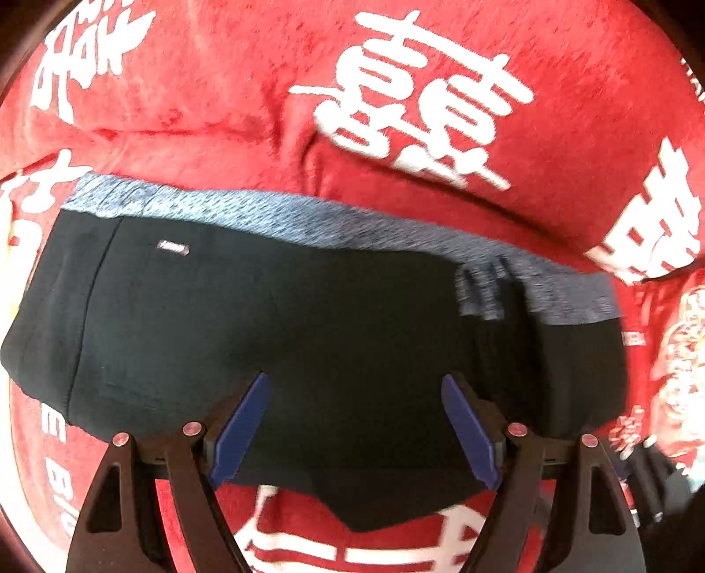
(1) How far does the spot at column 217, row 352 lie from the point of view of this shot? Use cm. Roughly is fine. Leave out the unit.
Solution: 15
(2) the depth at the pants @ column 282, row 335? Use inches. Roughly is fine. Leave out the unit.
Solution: 6
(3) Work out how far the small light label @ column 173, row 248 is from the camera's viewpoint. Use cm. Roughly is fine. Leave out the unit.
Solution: 15
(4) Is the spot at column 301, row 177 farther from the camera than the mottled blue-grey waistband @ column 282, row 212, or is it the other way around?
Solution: spot at column 301, row 177
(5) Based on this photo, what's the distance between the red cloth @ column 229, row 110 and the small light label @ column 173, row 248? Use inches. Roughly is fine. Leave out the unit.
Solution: 4
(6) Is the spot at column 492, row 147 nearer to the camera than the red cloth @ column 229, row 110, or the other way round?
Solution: red cloth @ column 229, row 110
